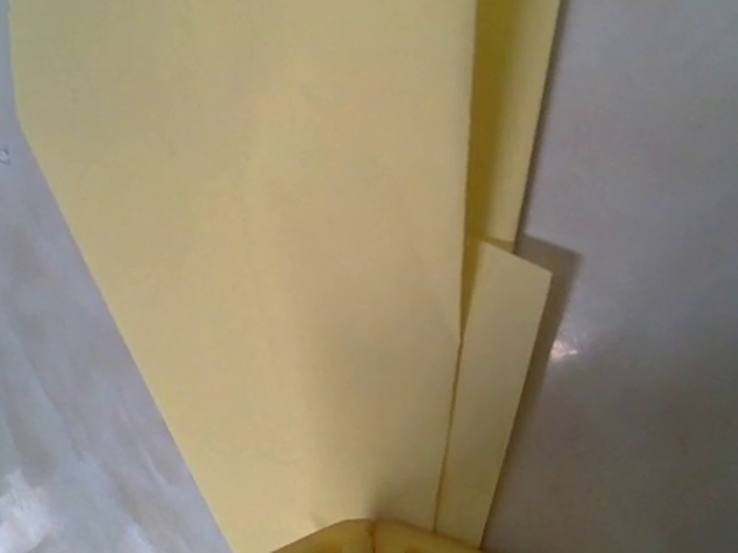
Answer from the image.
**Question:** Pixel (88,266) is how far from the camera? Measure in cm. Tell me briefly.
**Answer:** Maybe 13.1 cm.

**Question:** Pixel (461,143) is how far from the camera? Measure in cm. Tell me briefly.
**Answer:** Maybe 7.0 cm.

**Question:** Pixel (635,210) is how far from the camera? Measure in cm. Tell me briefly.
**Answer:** Maybe 6.1 cm.

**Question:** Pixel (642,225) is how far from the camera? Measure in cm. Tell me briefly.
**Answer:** Maybe 6.1 cm.

